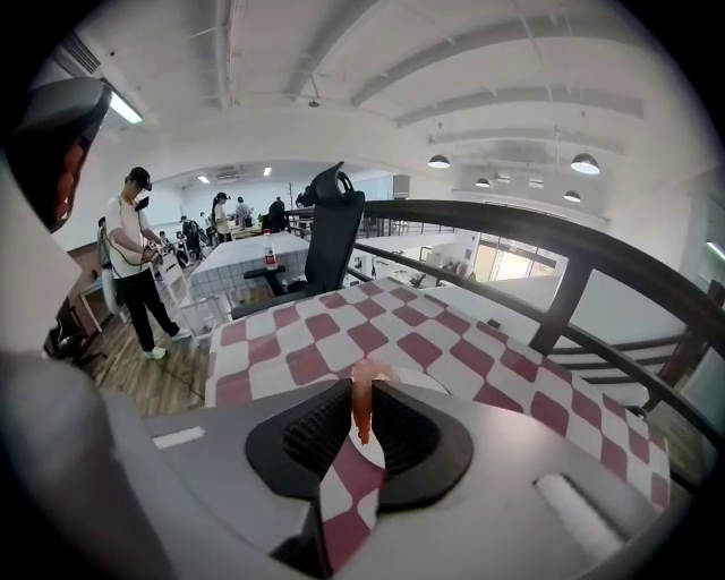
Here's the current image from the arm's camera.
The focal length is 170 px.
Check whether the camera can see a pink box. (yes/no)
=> no
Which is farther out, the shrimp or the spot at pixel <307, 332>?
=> spot at pixel <307, 332>
